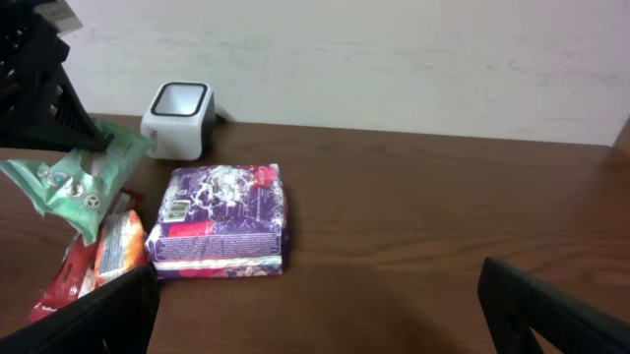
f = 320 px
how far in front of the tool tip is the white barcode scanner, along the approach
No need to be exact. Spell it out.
thirty-seven centimetres

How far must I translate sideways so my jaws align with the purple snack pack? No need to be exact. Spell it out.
left eight centimetres

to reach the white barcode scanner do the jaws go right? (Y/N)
N

